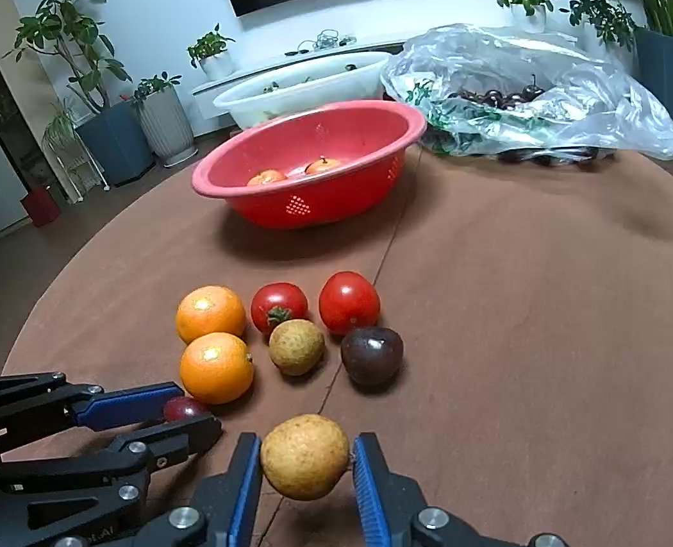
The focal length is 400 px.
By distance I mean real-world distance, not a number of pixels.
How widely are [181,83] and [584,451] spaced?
2.634 m

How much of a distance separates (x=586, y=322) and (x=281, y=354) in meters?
0.161

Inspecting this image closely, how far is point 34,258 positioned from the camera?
2.019 meters

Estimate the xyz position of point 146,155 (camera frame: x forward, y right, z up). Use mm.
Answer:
(2349, -1243, 844)

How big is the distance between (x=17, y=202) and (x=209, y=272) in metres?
3.779

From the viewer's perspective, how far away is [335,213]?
0.281m

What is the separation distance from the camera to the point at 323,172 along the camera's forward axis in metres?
0.242

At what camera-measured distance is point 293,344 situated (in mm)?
184

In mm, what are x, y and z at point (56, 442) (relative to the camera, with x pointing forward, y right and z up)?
(181, -174, -98)

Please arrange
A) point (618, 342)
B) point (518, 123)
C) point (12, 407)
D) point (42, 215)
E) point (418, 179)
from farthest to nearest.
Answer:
point (42, 215)
point (418, 179)
point (518, 123)
point (618, 342)
point (12, 407)

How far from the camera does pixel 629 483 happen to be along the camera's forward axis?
0.353 ft

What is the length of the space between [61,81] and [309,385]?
10.517 feet

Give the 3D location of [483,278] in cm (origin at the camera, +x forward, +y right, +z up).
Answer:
(22.1, 8.7, -0.1)

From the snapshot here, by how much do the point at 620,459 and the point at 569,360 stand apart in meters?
0.056

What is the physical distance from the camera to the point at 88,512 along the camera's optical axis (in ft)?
0.243

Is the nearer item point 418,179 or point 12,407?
point 12,407

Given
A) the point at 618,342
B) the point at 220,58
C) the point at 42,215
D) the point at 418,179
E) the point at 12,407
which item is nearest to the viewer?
the point at 12,407

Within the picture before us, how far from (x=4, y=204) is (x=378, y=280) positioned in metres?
4.071

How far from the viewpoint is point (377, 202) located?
12.51 inches

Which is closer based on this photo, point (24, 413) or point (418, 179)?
point (24, 413)

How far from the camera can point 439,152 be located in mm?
363

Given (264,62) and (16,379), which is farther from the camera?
(264,62)

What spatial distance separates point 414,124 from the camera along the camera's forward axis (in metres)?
0.290
